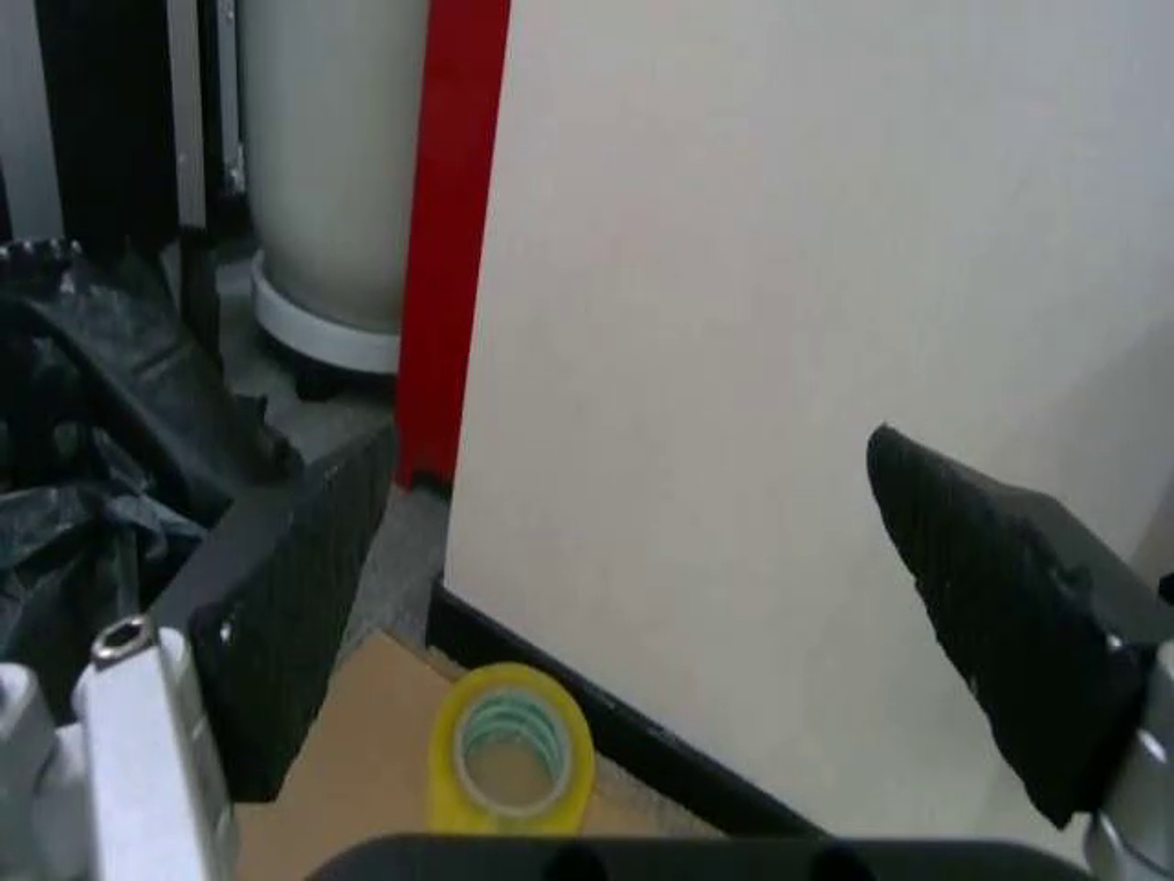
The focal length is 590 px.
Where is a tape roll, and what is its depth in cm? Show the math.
Position in the image: (507, 702)
Edges: (430, 748), (593, 748)
Size in the image = 593 - 430 = 163 px
Actual size ~ 12.1 cm
Depth = focal length * actual size / size in the image = 590 * 12.1 / 163 = 43.8 cm
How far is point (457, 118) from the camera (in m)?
0.61
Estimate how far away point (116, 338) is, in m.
0.51
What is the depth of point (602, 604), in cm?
53.1
